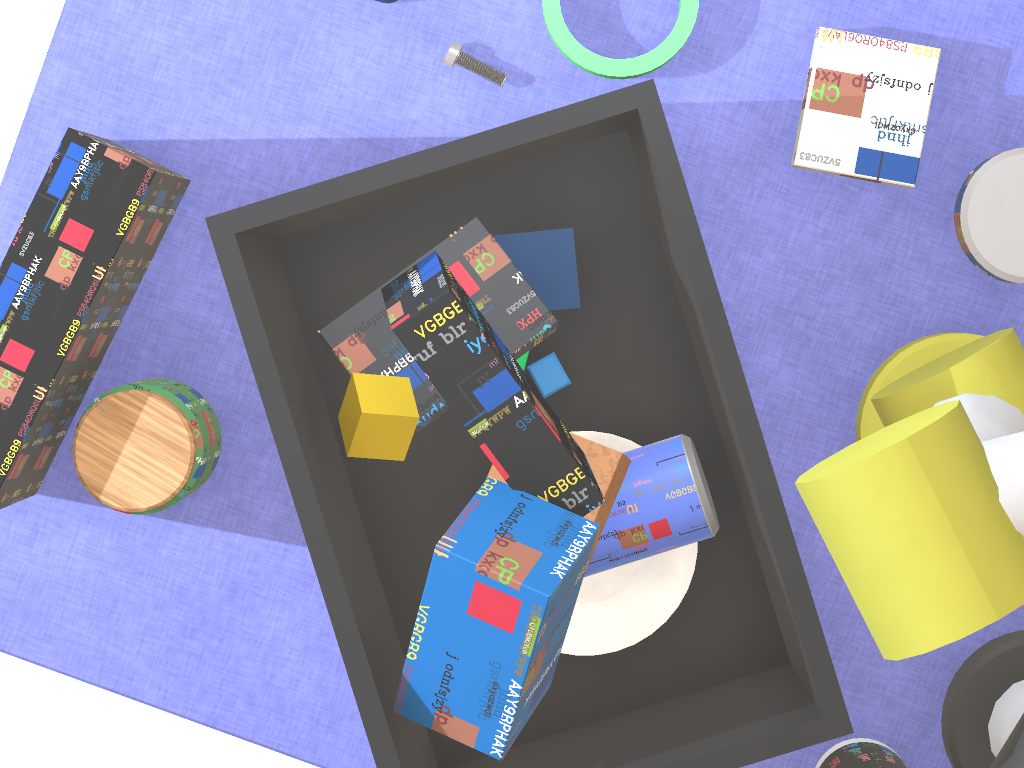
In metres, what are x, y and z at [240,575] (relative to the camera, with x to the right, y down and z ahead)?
(-0.173, 0.122, 1.755)

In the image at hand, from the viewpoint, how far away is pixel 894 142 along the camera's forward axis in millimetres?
1711

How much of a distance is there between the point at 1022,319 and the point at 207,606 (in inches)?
21.60

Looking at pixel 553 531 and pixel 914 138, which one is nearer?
pixel 553 531

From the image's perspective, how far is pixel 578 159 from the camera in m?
1.738

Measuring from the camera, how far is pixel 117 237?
1.594 m

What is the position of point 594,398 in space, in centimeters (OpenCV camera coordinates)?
(5.2, 0.9, 174.4)

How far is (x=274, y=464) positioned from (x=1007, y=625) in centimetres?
47.7

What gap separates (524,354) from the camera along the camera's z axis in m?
1.714

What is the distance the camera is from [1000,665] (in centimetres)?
171.5

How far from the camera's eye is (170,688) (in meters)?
1.758

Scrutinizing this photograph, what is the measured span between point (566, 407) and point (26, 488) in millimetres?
341

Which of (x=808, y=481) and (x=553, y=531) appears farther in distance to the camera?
(x=553, y=531)

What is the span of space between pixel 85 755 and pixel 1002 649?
42.78 inches

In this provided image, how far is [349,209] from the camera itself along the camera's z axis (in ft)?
5.444

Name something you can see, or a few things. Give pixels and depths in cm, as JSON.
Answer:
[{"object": "jar", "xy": [146, 445], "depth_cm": 163.6}, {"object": "block", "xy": [548, 375], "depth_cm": 173.4}]

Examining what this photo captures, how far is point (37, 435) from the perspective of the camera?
1641 millimetres

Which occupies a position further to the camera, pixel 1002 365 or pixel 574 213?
pixel 574 213
